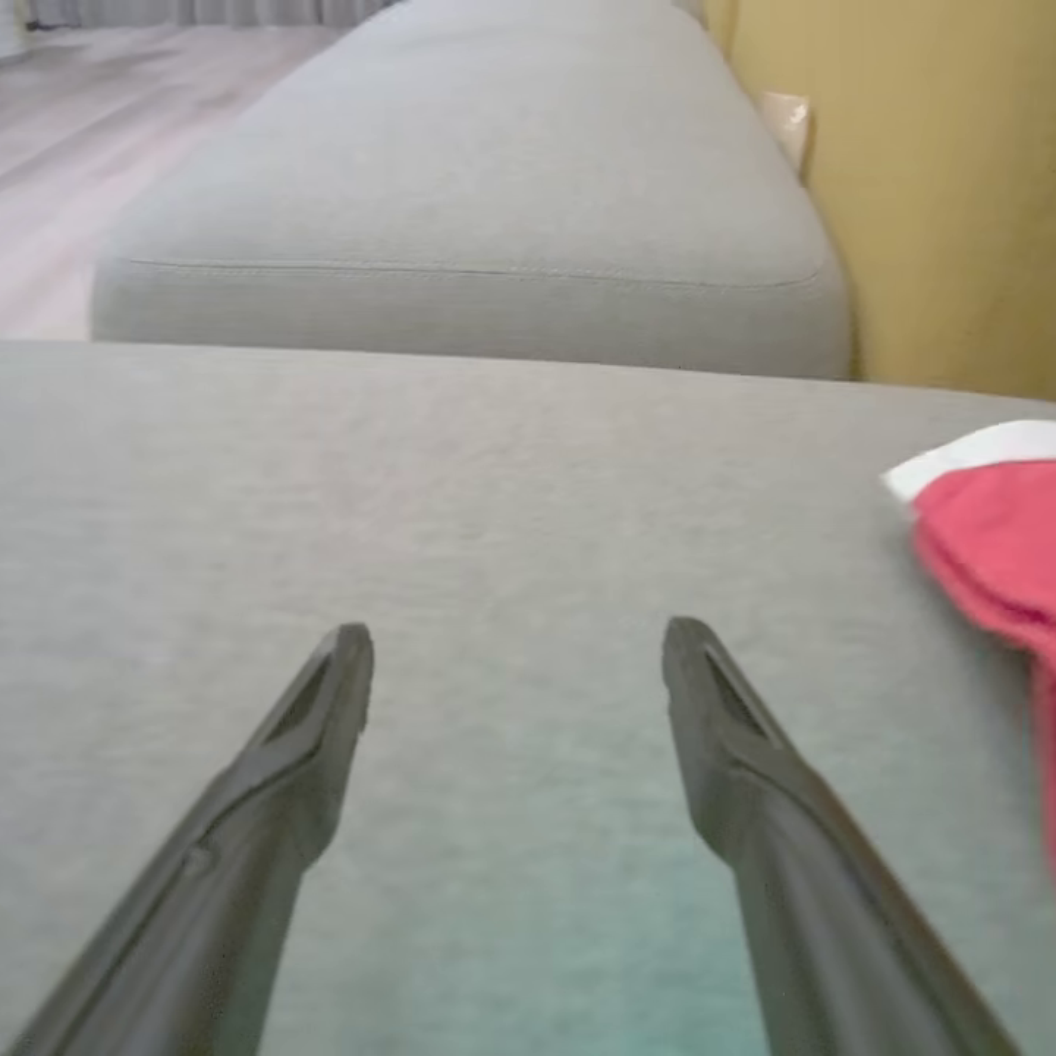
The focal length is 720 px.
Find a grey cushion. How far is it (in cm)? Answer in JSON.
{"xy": [502, 188], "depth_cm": 51.3}
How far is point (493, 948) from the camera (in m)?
0.139
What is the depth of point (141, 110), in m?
2.074
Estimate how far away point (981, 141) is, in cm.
39.6
